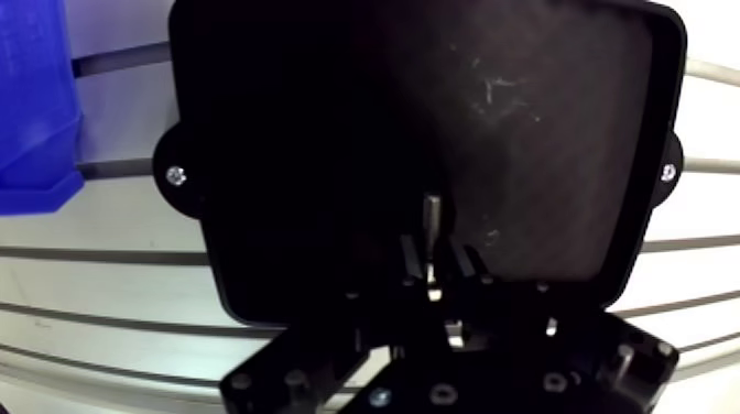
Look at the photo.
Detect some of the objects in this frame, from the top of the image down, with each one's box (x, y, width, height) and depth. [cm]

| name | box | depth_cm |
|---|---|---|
| blue plastic bin | [0, 0, 84, 216] | 13.1 |
| black plastic tray | [154, 0, 532, 323] | 15.8 |

